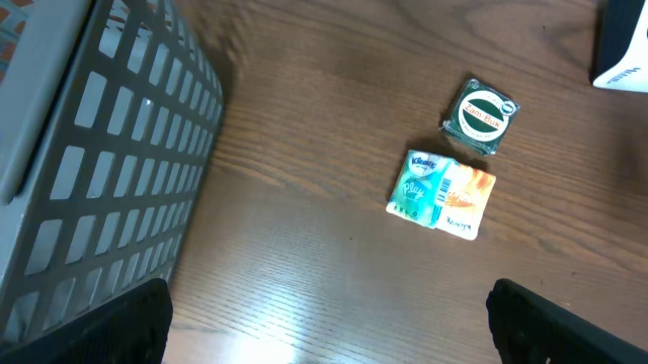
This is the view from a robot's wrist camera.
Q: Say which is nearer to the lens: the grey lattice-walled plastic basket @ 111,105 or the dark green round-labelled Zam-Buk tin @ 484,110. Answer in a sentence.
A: In this photo, of the grey lattice-walled plastic basket @ 111,105 and the dark green round-labelled Zam-Buk tin @ 484,110, the one closer to the camera is the grey lattice-walled plastic basket.
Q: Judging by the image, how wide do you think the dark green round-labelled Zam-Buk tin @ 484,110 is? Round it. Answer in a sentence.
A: The dark green round-labelled Zam-Buk tin @ 484,110 is approximately 6 centimetres in width.
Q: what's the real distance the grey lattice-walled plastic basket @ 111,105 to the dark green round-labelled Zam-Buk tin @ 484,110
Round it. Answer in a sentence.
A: As the crow flies, the grey lattice-walled plastic basket @ 111,105 to the dark green round-labelled Zam-Buk tin @ 484,110 is 35 centimetres.
